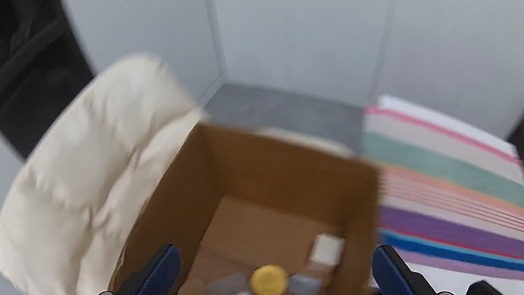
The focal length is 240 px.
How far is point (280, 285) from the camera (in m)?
0.36
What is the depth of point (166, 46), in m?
0.89
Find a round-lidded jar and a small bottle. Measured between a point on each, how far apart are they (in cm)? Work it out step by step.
Round-lidded jar: pixel (268, 281), depth ≈ 36.7 cm
Small bottle: pixel (306, 284), depth ≈ 41.1 cm
Gap in the image plane ≈ 7.2 cm
Depth gap = 41.1 - 36.7 = 4.4 cm
Distance = √(gap in the image plane² + depth gap²) = √(7.2² + 4.4²) = 8.4 cm
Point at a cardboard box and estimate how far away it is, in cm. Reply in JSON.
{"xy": [277, 164], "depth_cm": 38.0}
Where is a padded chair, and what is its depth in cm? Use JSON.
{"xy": [78, 180], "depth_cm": 31.8}
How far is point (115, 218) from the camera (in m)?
0.39
